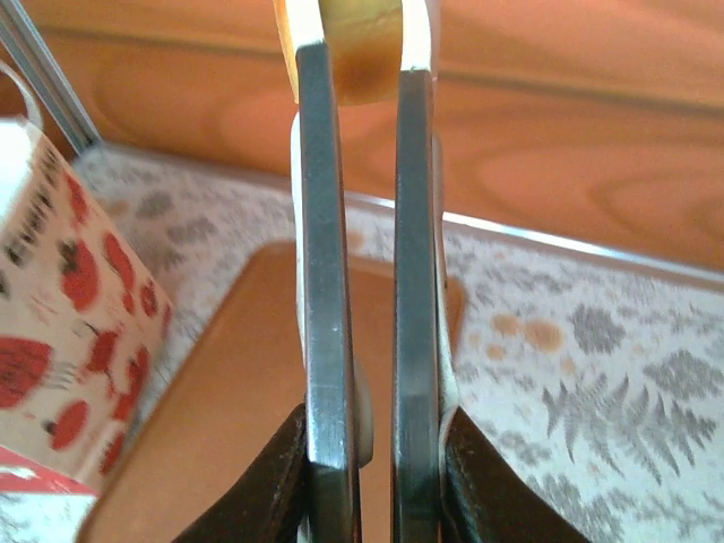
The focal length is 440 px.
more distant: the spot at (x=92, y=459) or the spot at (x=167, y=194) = spot at (x=167, y=194)
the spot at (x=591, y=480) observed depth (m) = 0.38
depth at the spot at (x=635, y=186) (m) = 0.50
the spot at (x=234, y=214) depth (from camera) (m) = 0.62
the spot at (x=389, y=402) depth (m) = 0.43
